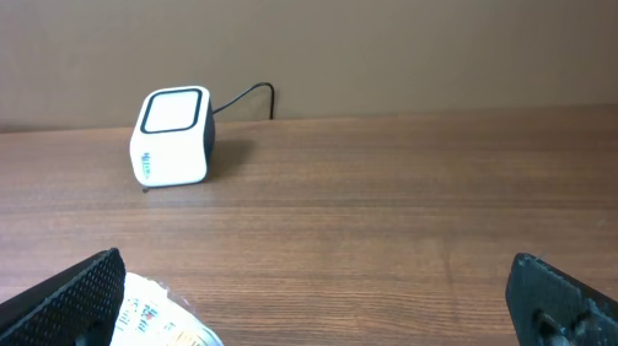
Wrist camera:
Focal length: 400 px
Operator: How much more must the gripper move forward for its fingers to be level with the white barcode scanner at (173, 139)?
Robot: 0.349m
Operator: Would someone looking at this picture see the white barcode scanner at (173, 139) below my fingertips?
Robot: no
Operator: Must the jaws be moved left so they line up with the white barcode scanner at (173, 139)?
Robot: yes
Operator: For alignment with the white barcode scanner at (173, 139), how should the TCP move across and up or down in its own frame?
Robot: left 0.171m; down 0.140m
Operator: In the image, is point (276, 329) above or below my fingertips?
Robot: below
